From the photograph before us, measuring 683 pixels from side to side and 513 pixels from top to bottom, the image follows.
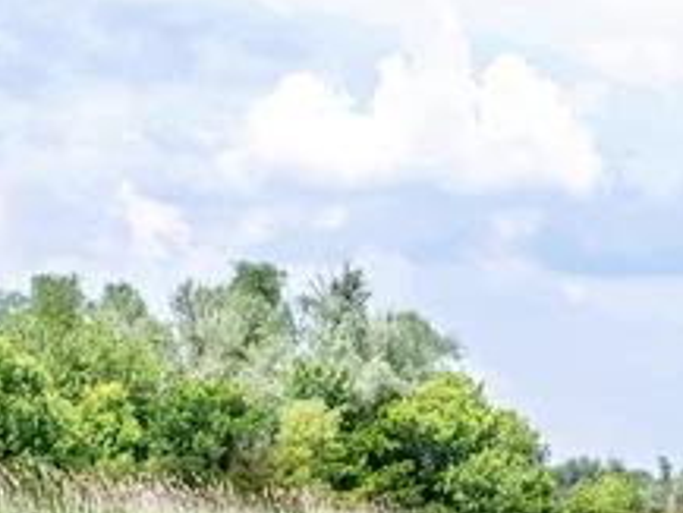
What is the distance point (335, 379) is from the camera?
74074 millimetres

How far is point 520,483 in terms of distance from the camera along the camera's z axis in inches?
2937

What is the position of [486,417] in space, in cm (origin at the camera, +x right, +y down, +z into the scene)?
(631, 702, 7639)

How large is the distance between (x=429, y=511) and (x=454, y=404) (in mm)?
7159

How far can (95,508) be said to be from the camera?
111ft

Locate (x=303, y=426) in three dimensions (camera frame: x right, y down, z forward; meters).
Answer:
(-1.45, 6.64, 68.84)

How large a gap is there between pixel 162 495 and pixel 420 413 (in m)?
36.3

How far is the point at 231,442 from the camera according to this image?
2861 inches

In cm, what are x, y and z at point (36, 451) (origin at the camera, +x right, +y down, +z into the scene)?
(-933, 604, 5521)

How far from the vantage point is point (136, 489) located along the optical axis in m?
37.8

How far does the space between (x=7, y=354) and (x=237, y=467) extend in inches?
585

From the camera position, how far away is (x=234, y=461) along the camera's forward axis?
233 ft

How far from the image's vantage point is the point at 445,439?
73.4 meters

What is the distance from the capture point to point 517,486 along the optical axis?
74227 mm

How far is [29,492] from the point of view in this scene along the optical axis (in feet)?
129
